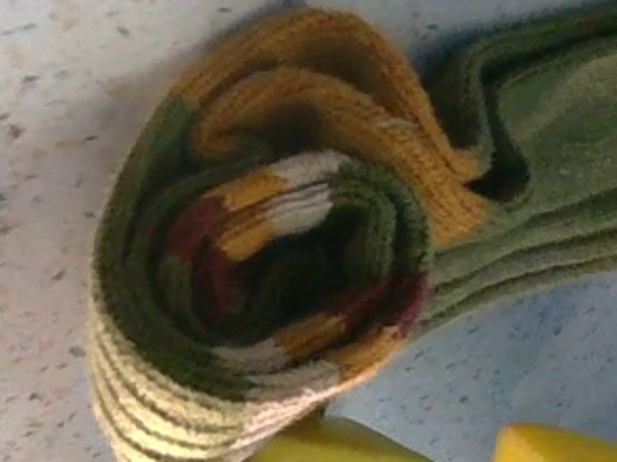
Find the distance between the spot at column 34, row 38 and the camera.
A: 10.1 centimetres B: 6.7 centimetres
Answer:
A
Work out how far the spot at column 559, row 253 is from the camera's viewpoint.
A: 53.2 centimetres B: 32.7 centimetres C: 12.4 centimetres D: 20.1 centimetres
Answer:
D
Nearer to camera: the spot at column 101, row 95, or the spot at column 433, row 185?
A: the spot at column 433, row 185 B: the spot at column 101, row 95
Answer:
B
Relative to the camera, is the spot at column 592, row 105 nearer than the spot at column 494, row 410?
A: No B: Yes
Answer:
B
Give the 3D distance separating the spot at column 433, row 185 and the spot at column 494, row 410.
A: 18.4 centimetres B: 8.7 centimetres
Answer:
A
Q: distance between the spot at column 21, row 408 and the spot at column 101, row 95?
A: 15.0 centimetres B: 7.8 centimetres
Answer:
B
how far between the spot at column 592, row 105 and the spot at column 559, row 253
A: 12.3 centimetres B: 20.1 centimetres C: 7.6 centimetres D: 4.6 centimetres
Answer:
D
